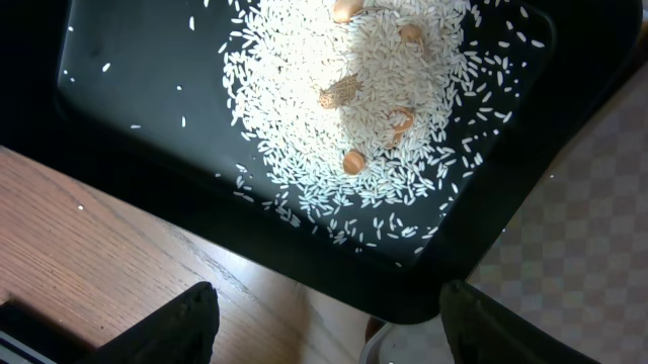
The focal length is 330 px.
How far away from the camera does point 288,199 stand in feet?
0.674

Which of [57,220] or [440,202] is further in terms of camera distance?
[57,220]

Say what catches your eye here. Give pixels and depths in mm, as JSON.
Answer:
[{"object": "black tray", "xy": [133, 61], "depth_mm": 188}]

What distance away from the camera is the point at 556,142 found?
0.492 feet

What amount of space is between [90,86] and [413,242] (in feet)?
0.716

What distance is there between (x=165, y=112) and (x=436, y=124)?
6.25 inches

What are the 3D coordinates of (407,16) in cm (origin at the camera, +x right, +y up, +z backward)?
(4.1, 8.5, -16.6)

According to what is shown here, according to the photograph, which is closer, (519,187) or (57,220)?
(519,187)

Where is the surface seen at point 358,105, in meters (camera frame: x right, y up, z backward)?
(0.018, 0.042, -0.181)

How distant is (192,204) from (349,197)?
0.303ft

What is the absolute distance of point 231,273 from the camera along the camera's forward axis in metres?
0.231

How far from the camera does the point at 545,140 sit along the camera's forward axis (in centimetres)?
15.7

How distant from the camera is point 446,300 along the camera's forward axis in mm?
93

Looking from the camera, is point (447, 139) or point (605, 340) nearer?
point (447, 139)

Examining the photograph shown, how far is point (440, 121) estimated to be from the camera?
0.183 meters

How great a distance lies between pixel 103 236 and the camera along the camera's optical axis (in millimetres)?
230

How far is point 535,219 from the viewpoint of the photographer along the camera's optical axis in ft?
0.643
